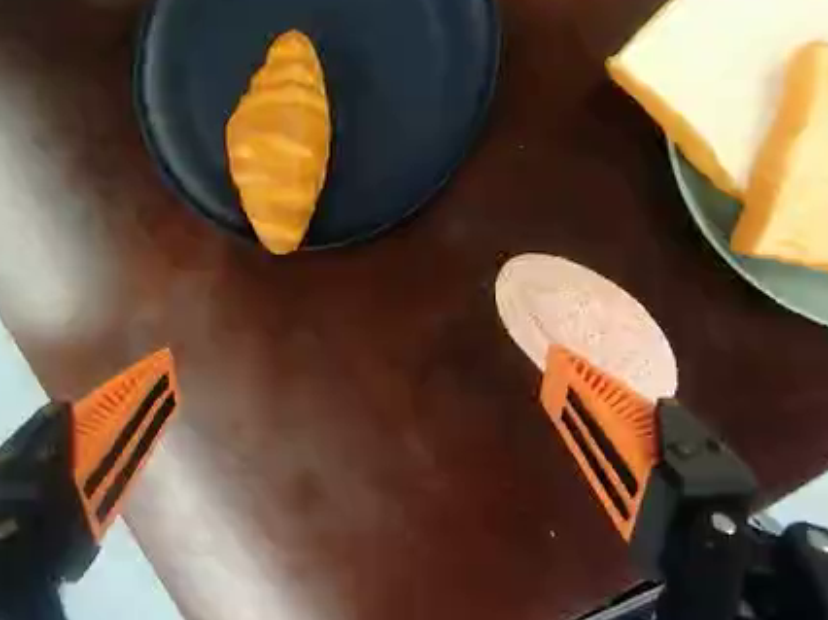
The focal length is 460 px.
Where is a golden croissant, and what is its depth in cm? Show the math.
Pixel: (282, 119)
Opposite edges: (277, 37), (277, 253)
Span in the image = 253 - 37 = 216 px
Physical span ≈ 13.9 cm
Distance = focal length × physical span / span in the image = 460 × 13.9 / 216 = 29.6 cm
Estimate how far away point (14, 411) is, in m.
1.254
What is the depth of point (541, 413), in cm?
30.1
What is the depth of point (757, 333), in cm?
27.4
